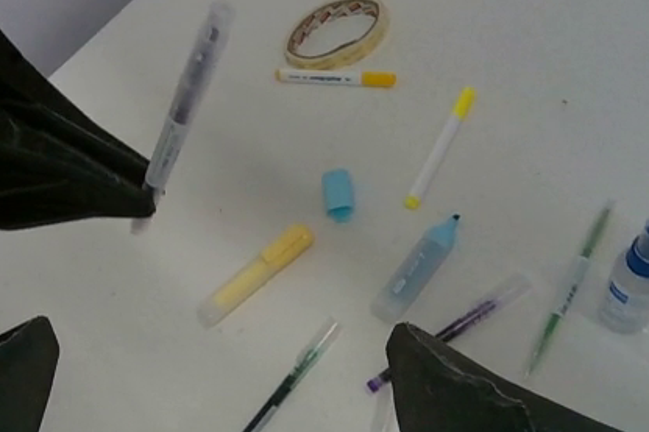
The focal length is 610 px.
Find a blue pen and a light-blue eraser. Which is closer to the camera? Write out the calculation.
Blue pen: pixel (431, 250), depth ≈ 48.0 cm
Light-blue eraser: pixel (337, 187), depth ≈ 53.0 cm
Compare the depths: 48.0 < 53.0
Closer to the camera: blue pen
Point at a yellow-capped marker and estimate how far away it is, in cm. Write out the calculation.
Position in the image: (297, 239)
Edges: (200, 320), (307, 230)
Span in pixels = √((307 - 200)² + (320 - 230)²) = 140 px
Actual span ≈ 12.4 cm
Distance = focal length × actual span / span in pixels = 610 × 12.4 / 140 = 54.0 cm
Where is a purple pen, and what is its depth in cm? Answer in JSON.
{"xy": [507, 290], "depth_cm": 45.8}
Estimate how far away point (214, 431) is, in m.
0.50
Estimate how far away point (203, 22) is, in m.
0.70
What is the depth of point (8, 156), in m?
0.25
